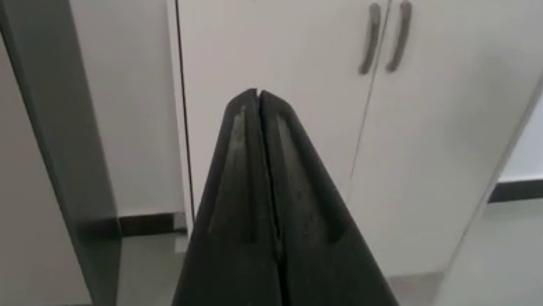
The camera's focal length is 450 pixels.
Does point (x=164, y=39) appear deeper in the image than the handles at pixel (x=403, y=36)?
yep

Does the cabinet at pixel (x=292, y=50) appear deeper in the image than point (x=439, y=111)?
nope

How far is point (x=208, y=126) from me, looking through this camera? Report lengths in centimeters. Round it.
52 cm

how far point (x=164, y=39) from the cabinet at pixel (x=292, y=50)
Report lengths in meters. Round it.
0.30 m

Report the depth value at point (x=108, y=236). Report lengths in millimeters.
818 mm

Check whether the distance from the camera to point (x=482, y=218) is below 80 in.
yep

